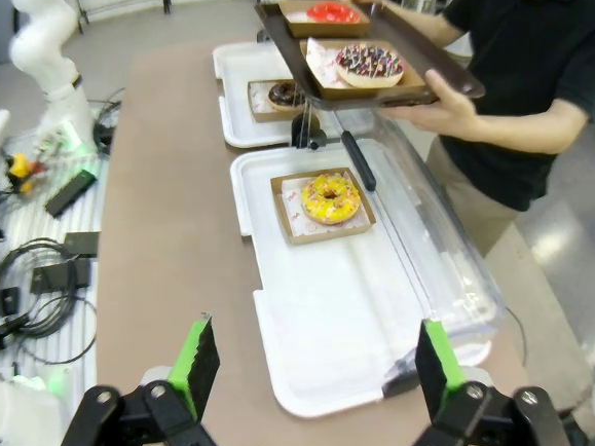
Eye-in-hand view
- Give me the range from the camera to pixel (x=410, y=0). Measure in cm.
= 287.6
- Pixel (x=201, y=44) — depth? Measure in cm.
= 101.6
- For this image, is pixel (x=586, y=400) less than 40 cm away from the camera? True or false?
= false
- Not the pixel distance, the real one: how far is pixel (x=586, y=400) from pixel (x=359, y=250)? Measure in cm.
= 100.4
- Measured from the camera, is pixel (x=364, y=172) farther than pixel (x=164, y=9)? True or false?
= false
